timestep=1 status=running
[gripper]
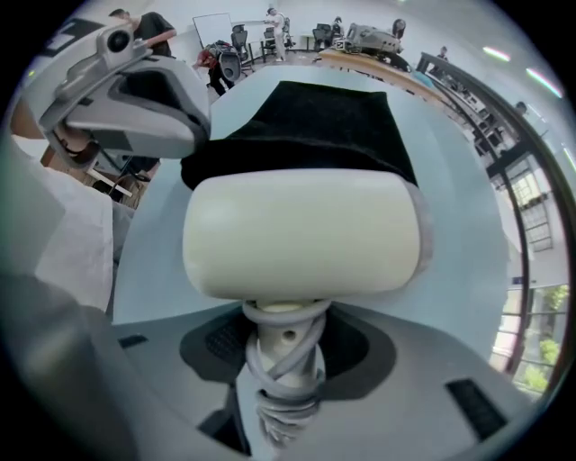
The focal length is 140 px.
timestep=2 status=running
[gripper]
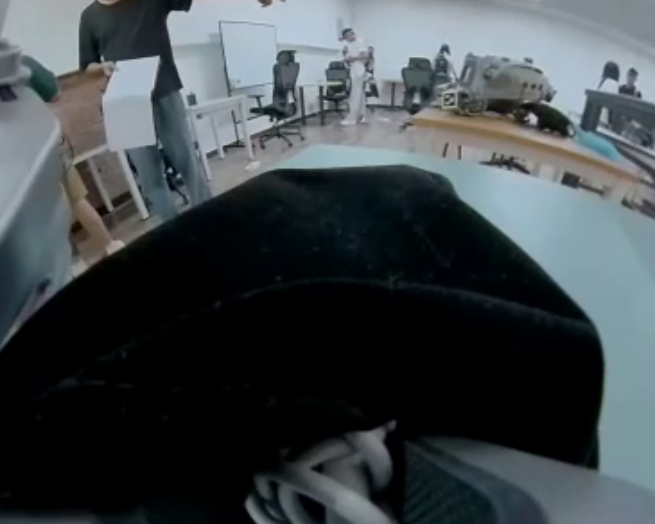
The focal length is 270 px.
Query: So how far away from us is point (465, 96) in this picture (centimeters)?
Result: roughly 93 cm
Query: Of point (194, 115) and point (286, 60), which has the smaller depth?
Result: point (194, 115)
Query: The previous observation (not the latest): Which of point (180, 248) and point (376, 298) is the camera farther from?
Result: point (180, 248)
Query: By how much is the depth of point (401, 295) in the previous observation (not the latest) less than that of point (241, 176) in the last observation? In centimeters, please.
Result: 255 cm
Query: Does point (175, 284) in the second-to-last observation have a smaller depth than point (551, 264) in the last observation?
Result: yes
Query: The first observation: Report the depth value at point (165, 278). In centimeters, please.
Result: roughly 14 cm
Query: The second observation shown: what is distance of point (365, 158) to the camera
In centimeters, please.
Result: roughly 46 cm
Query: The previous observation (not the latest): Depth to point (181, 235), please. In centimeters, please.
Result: roughly 15 cm
